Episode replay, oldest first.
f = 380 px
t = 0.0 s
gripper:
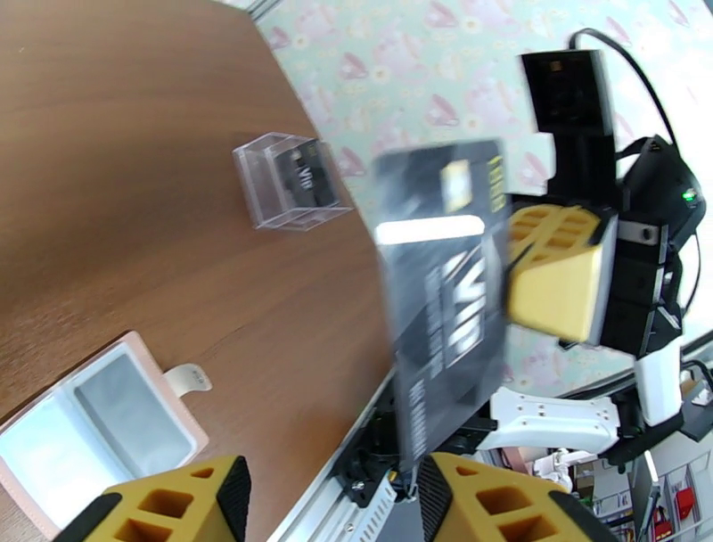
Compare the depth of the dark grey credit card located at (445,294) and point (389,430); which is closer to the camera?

dark grey credit card located at (445,294)

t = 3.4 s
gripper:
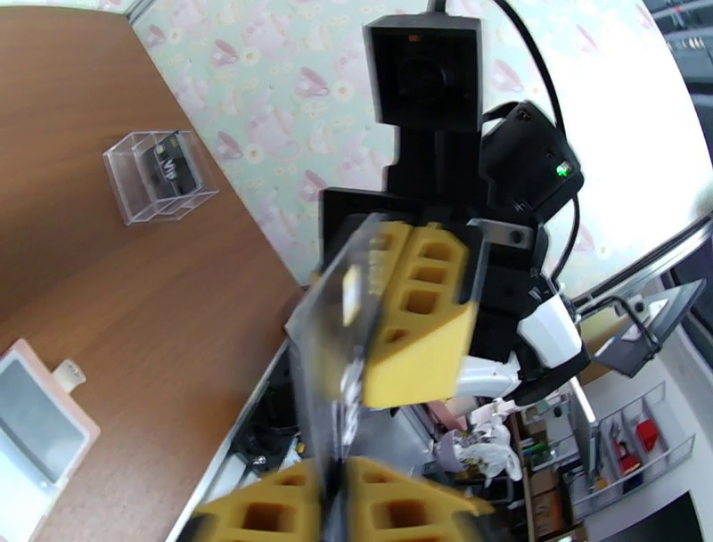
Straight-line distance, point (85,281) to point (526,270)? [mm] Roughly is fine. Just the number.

357

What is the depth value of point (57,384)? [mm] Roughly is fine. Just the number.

227

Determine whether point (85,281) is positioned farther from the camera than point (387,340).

yes

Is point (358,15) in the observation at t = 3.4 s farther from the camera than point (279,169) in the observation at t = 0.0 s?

yes

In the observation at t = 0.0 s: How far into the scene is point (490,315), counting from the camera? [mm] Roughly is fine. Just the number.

101

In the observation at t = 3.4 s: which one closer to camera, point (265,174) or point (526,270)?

point (526,270)

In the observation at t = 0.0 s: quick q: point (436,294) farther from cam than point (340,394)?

no

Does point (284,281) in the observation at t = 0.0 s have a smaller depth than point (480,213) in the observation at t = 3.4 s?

no

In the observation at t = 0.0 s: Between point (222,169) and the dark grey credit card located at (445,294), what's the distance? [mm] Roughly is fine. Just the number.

362

